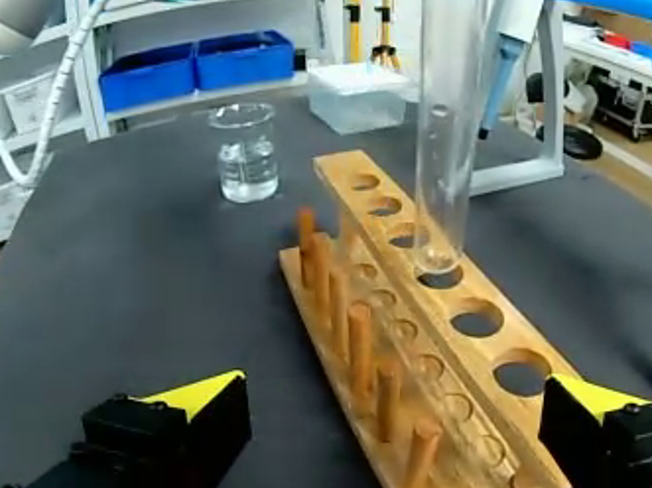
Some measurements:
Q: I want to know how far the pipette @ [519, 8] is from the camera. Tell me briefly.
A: Approximately 0.250 m.
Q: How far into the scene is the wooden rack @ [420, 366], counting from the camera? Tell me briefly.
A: 0.216 m or so.
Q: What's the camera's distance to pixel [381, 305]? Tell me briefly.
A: 0.261 m, roughly.
